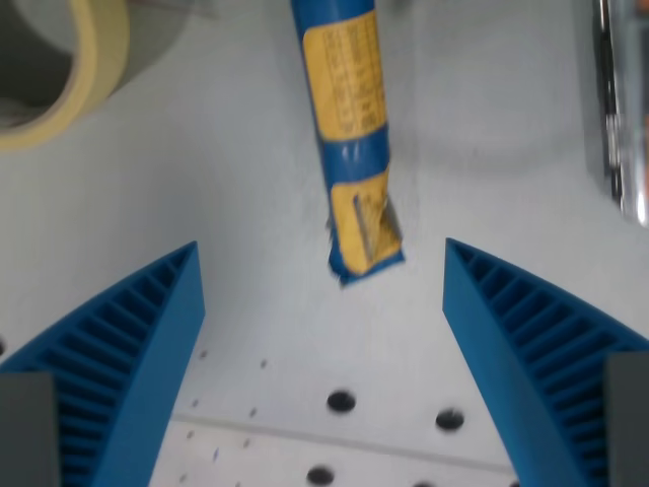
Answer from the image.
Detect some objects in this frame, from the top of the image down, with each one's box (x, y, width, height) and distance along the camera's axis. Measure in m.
- masking tape roll: [0, 0, 130, 150], 0.253 m
- blue and yellow tube: [292, 0, 112, 284], 0.260 m

